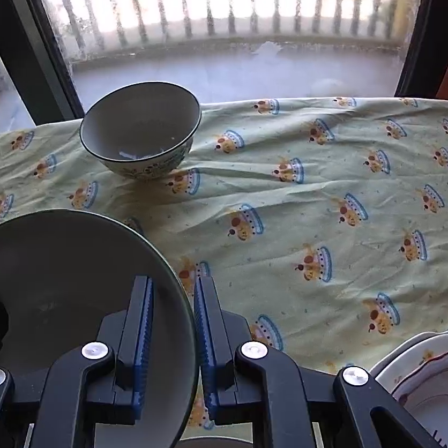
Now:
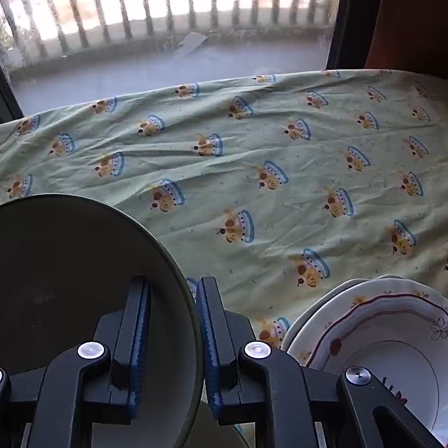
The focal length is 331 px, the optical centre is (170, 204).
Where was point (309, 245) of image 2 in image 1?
[383, 289]
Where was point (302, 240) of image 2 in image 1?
[377, 283]
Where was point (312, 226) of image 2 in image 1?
[388, 269]
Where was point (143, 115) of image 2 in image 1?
[221, 129]
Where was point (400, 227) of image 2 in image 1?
out of view
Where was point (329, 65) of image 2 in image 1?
[400, 86]
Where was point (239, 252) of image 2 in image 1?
[316, 292]
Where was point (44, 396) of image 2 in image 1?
on the gripper
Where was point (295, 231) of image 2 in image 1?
[371, 273]
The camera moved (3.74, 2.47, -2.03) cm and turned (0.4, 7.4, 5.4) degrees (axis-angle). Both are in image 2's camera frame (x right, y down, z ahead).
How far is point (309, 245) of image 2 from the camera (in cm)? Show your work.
Same point in image 1: (383, 289)
Lens distortion: too large to triangulate
Depth by eye ≈ 30.1 cm
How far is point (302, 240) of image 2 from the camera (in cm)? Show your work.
Same point in image 1: (377, 283)
Lens distortion: too large to triangulate
Depth by eye ≈ 30.5 cm
